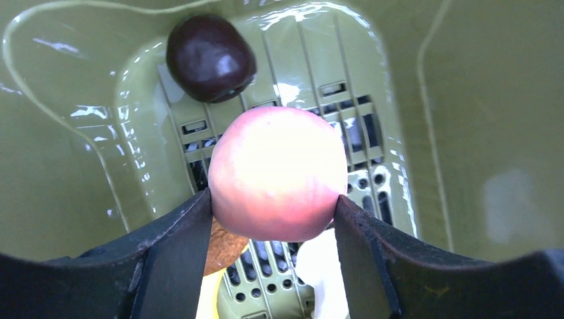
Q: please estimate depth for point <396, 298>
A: 2.7 in
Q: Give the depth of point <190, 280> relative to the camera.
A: 4.3 in
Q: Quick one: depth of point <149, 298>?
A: 3.0 in
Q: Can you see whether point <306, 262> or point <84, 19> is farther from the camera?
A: point <306, 262>
